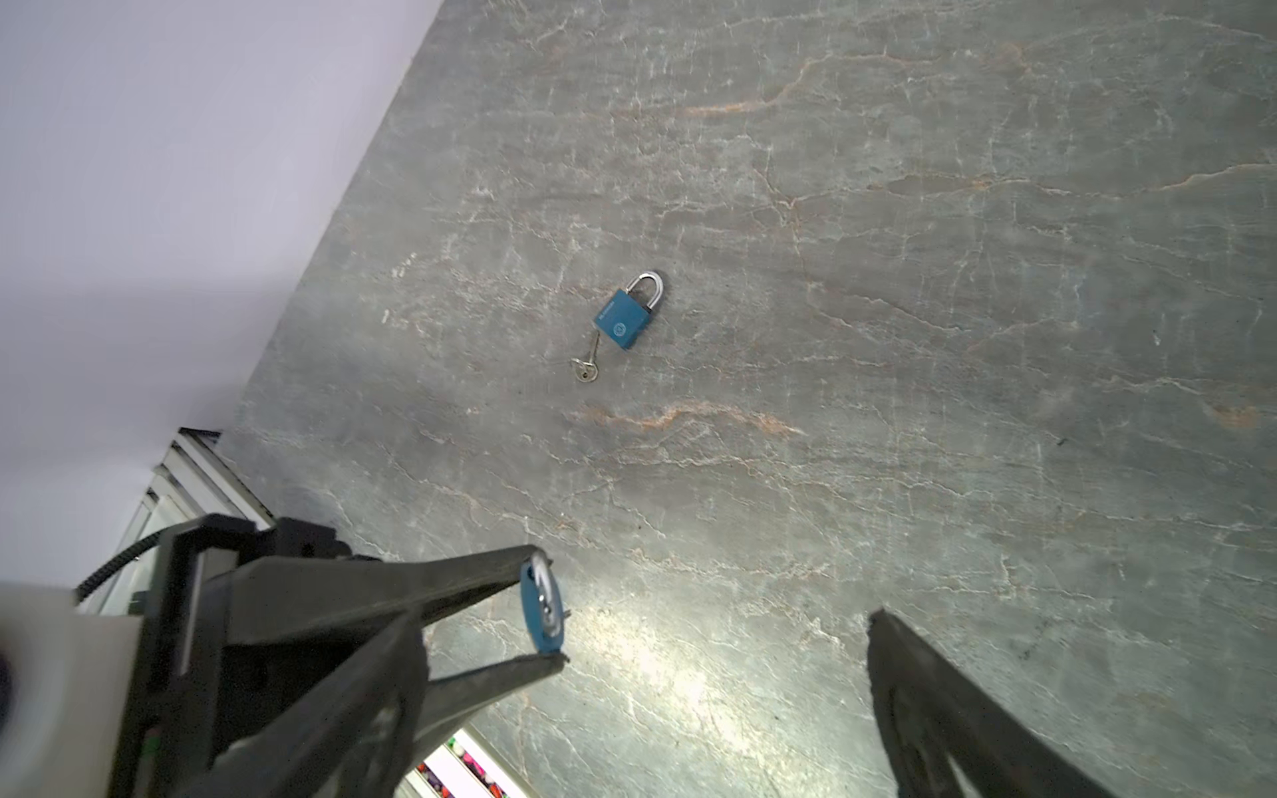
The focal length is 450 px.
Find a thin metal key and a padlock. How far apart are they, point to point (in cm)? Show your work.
Thin metal key: pixel (587, 370), depth ~ 38.2 cm
Padlock: pixel (622, 317), depth ~ 36.5 cm
Gap across the image ~ 5.0 cm
Depth gap = 38.2 - 36.5 = 1.7 cm
Distance = sqrt(gap across the image**2 + depth gap**2) = sqrt(5.0**2 + 1.7**2) = 5.3 cm
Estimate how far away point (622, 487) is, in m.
0.348
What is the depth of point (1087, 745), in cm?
23.2
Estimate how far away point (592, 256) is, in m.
0.405
